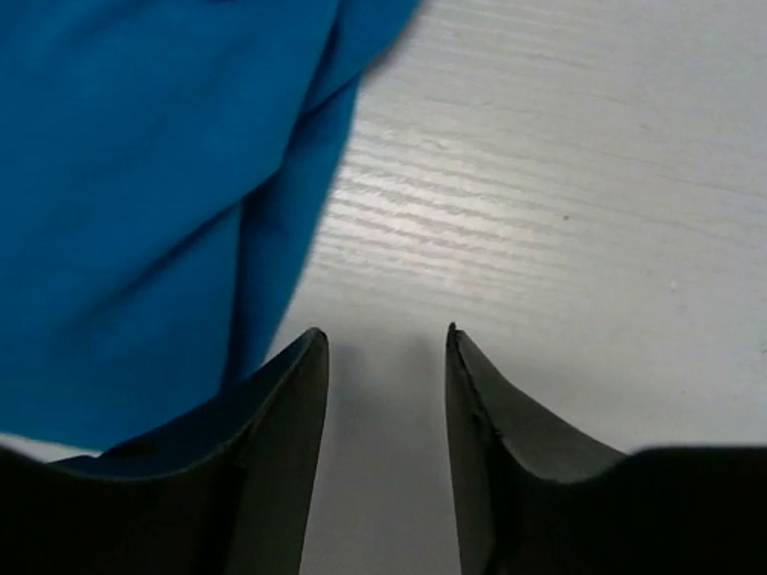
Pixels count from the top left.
- Should you shift left or right to be lined up with the blue cloth at pixel x=145, y=67?
- Left
- How far should I advance the hand so its fingertips are level with the blue cloth at pixel x=145, y=67?
- ~0.060 meters
